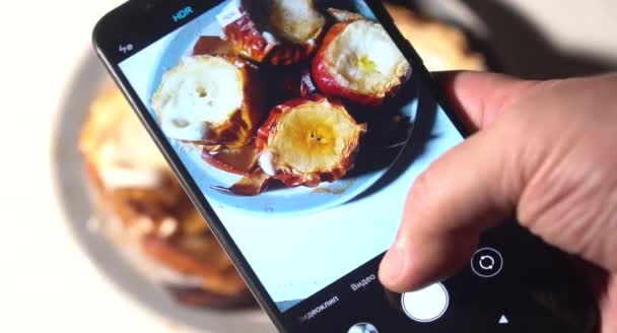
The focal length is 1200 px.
The estimate for the length of the circular shutter button is 0.014 m.
The distance from the camera to the circular shutter button is 0.341 m.
